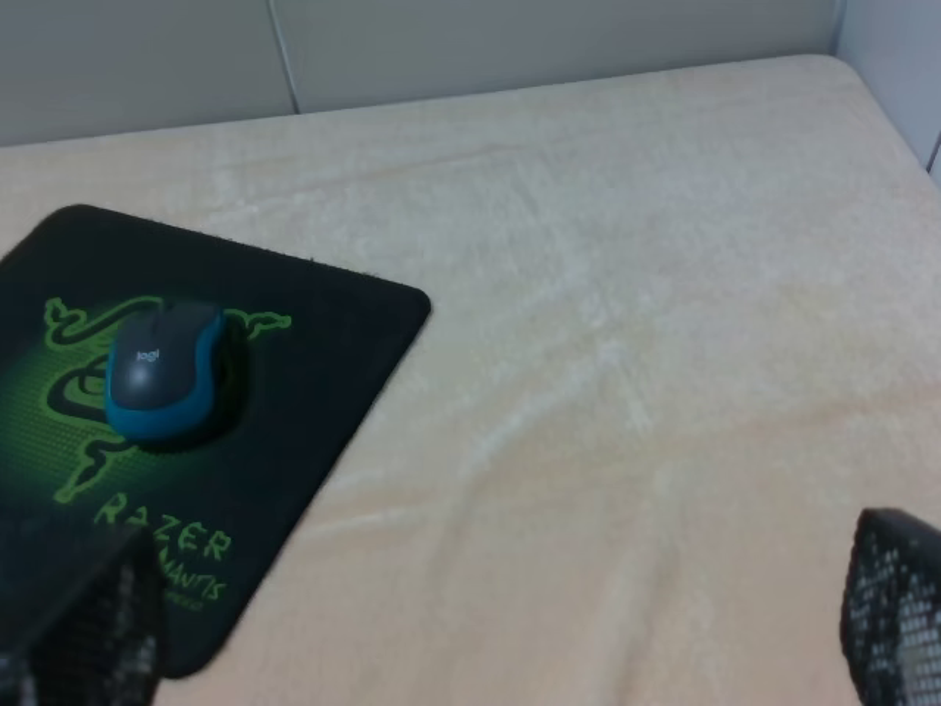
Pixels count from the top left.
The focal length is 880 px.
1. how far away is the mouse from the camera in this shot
45.3 cm
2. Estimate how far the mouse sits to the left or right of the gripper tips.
left 15.9 cm
